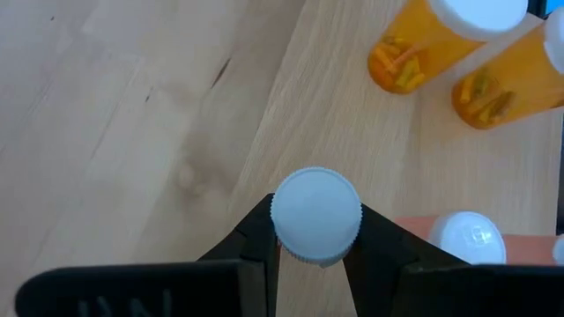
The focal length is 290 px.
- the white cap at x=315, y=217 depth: 0.082 m
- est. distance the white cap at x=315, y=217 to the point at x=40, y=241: 0.177 m
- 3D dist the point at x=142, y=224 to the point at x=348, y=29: 0.181 m
